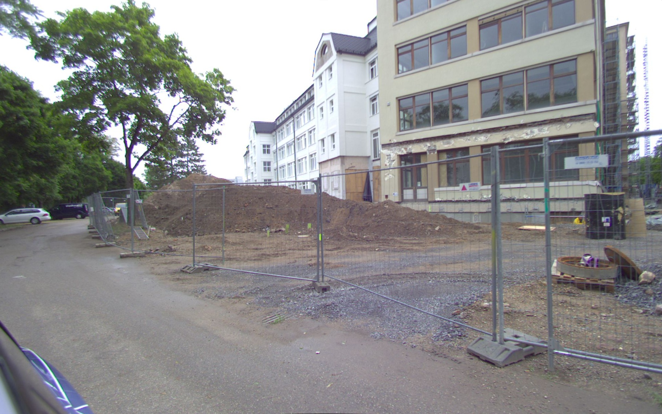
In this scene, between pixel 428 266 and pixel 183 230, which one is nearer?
pixel 428 266

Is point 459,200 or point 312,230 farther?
point 459,200

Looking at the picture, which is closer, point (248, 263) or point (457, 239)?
point (248, 263)

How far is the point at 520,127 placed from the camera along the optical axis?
20.8 meters

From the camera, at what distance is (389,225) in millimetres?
14347

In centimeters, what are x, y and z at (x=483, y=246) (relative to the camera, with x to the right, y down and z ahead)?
(488, 124, 1067)

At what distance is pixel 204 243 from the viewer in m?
13.6

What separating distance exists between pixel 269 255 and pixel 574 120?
18781 millimetres

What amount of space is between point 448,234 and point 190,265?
9.60 meters

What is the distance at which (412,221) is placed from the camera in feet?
47.5

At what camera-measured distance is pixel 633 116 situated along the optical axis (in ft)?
201

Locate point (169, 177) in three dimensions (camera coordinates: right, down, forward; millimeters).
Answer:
(-33659, -5907, 73810)

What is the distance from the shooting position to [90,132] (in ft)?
52.1

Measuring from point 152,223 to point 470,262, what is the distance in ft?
62.6

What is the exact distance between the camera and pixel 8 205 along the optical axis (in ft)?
127

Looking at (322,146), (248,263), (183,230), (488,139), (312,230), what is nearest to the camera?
(248,263)

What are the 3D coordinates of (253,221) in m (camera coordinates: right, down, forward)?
(-3.53, 0.73, 16.83)

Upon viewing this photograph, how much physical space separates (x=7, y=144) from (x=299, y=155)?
42.9 m

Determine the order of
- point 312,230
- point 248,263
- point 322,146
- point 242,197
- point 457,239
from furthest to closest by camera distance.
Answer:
1. point 322,146
2. point 242,197
3. point 312,230
4. point 457,239
5. point 248,263

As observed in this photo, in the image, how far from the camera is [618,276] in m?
5.03

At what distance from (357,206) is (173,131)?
1155cm

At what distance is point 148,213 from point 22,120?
9.37 m

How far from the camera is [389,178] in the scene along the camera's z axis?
26.4m
